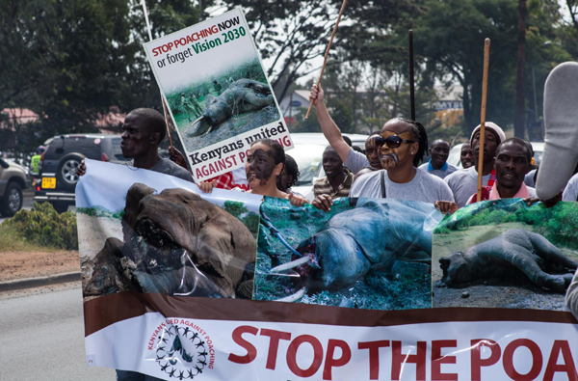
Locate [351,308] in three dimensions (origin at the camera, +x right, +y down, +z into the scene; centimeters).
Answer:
(33, 62, 375)

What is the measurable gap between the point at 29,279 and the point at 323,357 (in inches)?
238

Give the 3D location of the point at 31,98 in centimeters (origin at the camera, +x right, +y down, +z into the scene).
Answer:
(-773, -275, 2142)

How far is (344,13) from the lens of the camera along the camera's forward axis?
25.9m

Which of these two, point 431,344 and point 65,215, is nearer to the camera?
point 431,344

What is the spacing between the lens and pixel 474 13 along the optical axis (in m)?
42.8

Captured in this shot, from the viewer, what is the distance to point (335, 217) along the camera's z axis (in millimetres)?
3893

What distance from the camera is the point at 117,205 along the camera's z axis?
4.16 m

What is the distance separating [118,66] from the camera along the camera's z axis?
73.8ft

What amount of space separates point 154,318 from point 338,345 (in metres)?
1.03

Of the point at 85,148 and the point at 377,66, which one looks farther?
the point at 377,66

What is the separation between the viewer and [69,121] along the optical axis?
23359 mm

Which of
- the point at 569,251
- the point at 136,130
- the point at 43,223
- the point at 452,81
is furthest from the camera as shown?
the point at 452,81

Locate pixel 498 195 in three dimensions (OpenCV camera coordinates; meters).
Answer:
(1.20, 0.03, 4.07)

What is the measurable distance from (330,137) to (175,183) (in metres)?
1.13

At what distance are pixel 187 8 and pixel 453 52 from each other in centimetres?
2565

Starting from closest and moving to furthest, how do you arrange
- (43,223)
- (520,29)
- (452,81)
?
(43,223) → (520,29) → (452,81)

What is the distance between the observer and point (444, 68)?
49.5 meters

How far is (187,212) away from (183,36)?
78.7 inches

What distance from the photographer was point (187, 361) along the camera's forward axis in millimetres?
3814

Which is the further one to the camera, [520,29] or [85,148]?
[520,29]

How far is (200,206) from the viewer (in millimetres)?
4070

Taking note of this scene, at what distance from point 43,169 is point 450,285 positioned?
1336cm
